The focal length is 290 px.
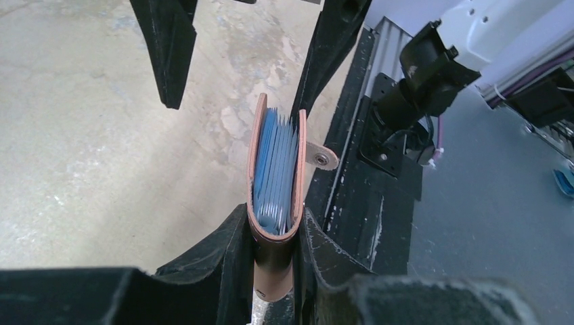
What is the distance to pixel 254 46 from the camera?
16.57 inches

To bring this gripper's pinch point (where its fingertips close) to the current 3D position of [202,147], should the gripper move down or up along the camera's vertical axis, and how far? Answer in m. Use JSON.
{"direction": "up", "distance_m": 0.042}

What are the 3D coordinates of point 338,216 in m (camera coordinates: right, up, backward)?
(0.056, -0.062, -0.345)

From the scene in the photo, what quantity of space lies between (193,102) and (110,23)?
5.27 inches

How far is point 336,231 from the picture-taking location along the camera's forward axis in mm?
334

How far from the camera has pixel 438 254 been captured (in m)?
0.380

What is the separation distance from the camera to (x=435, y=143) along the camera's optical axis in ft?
1.631

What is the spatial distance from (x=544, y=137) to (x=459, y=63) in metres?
0.573

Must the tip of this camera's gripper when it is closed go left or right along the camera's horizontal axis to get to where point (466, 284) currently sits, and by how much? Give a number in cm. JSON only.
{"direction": "right", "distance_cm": 2.8}

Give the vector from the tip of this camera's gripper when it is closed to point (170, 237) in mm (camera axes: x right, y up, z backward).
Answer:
(-100, -42, -111)

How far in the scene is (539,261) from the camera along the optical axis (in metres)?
0.468

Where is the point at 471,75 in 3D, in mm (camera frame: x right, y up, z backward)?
(209, 102, -335)

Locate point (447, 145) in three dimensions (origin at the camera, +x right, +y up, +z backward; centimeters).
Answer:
(27.5, 3.1, -50.9)

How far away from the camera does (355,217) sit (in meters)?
0.354

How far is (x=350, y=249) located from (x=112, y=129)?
278 mm

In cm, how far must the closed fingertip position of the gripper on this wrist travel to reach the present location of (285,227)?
3.9

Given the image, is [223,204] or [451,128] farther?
[451,128]

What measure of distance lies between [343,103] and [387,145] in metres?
0.093

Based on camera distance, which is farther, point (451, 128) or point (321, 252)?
point (451, 128)

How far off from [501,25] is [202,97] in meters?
0.325

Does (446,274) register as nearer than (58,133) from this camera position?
No

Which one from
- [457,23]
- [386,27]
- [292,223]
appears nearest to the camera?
[292,223]

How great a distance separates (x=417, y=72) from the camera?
360 mm

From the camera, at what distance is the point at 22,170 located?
0.235 metres

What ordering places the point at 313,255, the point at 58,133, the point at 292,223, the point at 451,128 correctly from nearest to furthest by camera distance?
the point at 313,255, the point at 292,223, the point at 58,133, the point at 451,128

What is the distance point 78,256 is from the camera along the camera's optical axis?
225mm

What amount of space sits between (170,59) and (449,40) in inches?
12.09
